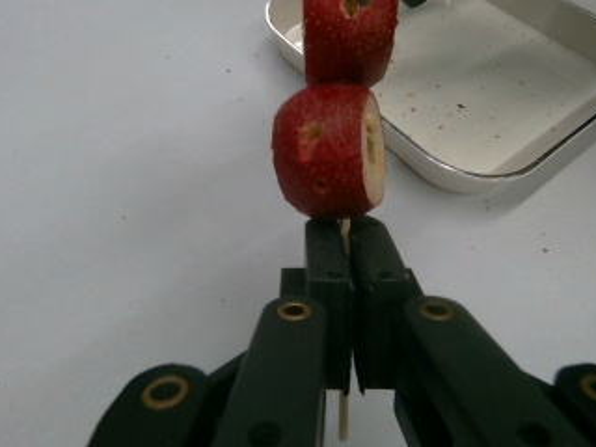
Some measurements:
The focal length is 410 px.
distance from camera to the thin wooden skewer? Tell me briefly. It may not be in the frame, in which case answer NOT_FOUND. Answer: That's 3.5 in.
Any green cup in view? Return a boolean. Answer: false
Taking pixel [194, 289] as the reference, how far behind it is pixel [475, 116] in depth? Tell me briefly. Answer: That's about 2.0 in.
